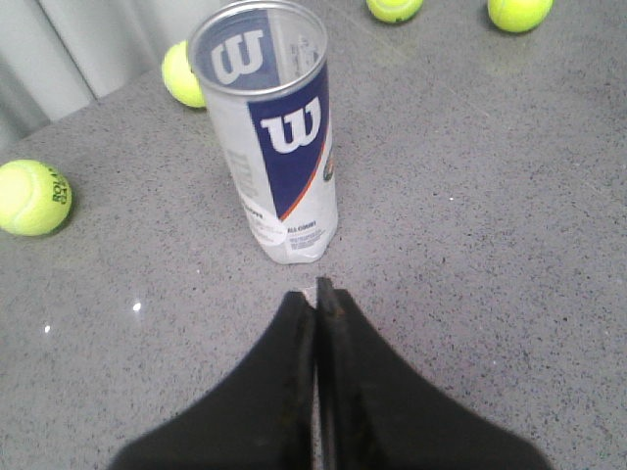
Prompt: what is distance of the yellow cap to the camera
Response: The camera can't see the yellow cap from here.

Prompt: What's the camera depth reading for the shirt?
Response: The camera can't see the shirt from here.

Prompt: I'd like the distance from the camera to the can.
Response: 26.8 centimetres.

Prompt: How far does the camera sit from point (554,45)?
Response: 52.6 centimetres.

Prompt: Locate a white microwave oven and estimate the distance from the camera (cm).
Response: There isn't a white microwave oven in this view.

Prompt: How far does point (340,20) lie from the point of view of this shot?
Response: 58.1 centimetres.

